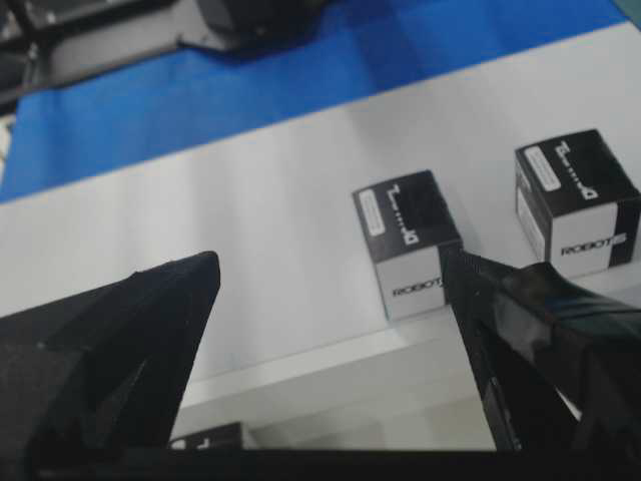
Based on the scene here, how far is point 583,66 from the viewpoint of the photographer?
1.595 feet

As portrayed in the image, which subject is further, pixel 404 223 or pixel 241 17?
pixel 241 17

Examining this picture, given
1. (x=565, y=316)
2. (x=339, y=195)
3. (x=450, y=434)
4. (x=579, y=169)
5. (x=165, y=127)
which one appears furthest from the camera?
(x=165, y=127)

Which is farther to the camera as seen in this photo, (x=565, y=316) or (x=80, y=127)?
(x=80, y=127)

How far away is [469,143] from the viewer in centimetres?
45.9

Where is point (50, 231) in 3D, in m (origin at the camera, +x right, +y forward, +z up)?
(-0.204, 0.500, 0.013)

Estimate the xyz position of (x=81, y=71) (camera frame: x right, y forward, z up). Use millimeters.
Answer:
(-293, 811, 222)

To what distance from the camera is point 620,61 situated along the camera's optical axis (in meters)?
0.482

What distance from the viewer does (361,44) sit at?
72.0cm

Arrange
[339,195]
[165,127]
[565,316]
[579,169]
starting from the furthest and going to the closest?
[165,127], [339,195], [579,169], [565,316]

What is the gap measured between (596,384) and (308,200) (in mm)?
379

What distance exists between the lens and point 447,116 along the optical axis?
1.585 ft

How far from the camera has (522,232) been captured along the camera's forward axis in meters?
0.396

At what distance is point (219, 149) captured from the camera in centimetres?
51.7

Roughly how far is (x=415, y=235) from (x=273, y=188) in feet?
0.525

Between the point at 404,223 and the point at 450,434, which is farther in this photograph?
the point at 450,434

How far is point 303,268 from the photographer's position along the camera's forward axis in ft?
1.369

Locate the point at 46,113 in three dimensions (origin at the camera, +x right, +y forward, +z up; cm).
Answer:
(-31.9, 76.8, 16.0)

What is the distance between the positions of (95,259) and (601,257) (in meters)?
0.335

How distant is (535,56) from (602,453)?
0.476 metres

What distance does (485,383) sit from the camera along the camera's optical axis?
0.128 m

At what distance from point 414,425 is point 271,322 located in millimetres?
112

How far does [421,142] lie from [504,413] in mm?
369
